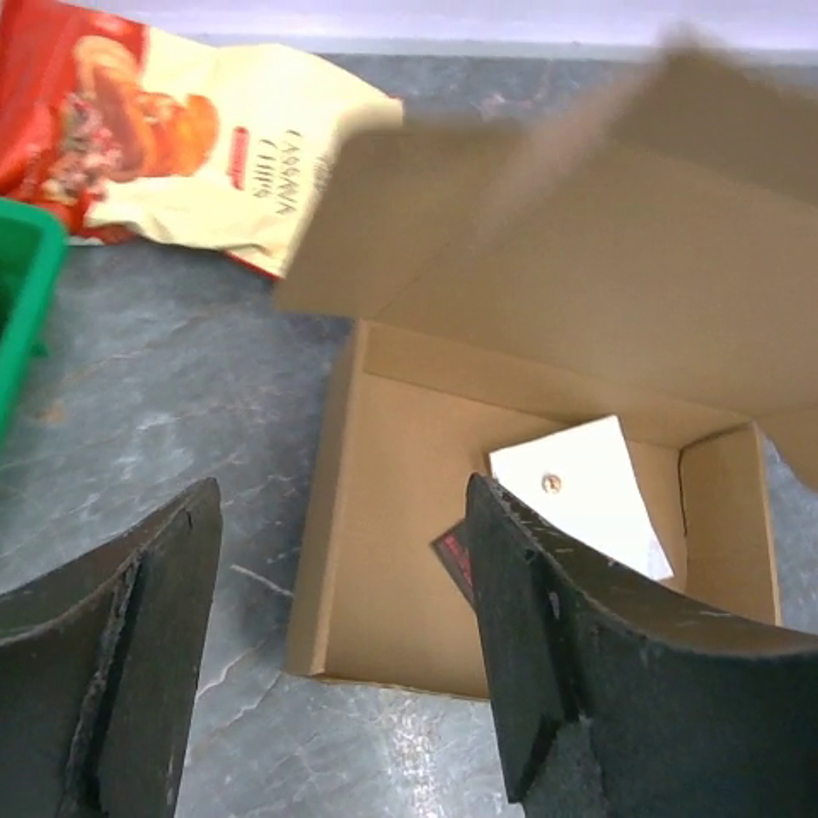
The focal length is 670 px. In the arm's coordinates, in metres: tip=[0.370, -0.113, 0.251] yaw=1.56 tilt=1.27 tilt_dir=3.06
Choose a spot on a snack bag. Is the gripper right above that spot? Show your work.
Snack bag: at (123, 126)
Spot straight below the gripper: (255, 610)
Offset right in the image ≈ -0.096 m
Offset up in the image ≈ 0.264 m
Image right, in the arm's axes = (cos(yaw), sin(yaw)) = (cos(1.56), sin(1.56)) = (0.011, 1.000)
Image up, in the arm's axes = (-sin(yaw), cos(yaw)) = (-1.000, 0.011)
Move = offset right × image right + offset up × image up = -0.096 × (0.011, 1.000) + 0.264 × (-1.000, 0.011) = (-0.265, -0.093) m
Goal = tip + move = (0.370, -0.113) + (-0.265, -0.093) = (0.105, -0.206) m
Length of the move = √((-0.265)² + (-0.093)²) = 0.281 m
Lined up (within 0.02 m)? 0.281 ≥ 0.02, so no
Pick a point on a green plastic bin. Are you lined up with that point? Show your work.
Green plastic bin: at (21, 239)
Spot straight below the gripper: (255, 610)
Offset right in the image ≈ -0.139 m
Offset up in the image ≈ 0.184 m
Image right, in the arm's axes = (cos(yaw), sin(yaw)) = (cos(1.56), sin(1.56)) = (0.011, 1.000)
Image up, in the arm's axes = (-sin(yaw), cos(yaw)) = (-1.000, 0.011)
Move = offset right × image right + offset up × image up = -0.139 × (0.011, 1.000) + 0.184 × (-1.000, 0.011) = (-0.186, -0.137) m
Goal = tip + move = (0.370, -0.113) + (-0.186, -0.137) = (0.184, -0.250) m
Length of the move = √((-0.186)² + (-0.137)²) = 0.231 m
Lined up (within 0.02 m)? 0.231 ≥ 0.02, so no
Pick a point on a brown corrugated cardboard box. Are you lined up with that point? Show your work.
Brown corrugated cardboard box: at (660, 259)
Spot straight below the gripper: (255, 610)
Offset right in the image ≈ 0.136 m
Offset up in the image ≈ 0.114 m
Image right, in the arm's axes = (cos(yaw), sin(yaw)) = (cos(1.56), sin(1.56)) = (0.011, 1.000)
Image up, in the arm's axes = (-sin(yaw), cos(yaw)) = (-1.000, 0.011)
Move = offset right × image right + offset up × image up = 0.136 × (0.011, 1.000) + 0.114 × (-1.000, 0.011) = (-0.113, 0.137) m
Goal = tip + move = (0.370, -0.113) + (-0.113, 0.137) = (0.257, 0.024) m
Length of the move = √((-0.113)² + 0.137²) = 0.178 m
Lined up (within 0.02 m)? 0.178 ≥ 0.02, so no
